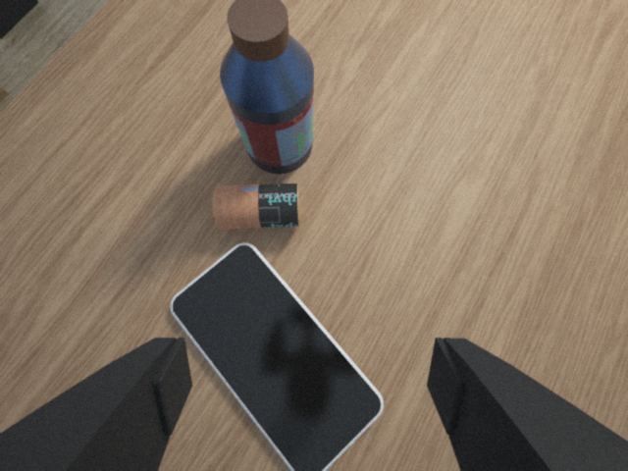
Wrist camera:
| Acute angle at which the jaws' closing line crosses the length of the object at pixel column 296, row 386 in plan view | 49° |
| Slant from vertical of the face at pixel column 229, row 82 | 33° |
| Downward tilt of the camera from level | 76° |
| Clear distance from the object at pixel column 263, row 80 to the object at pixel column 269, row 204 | 0.017 m |
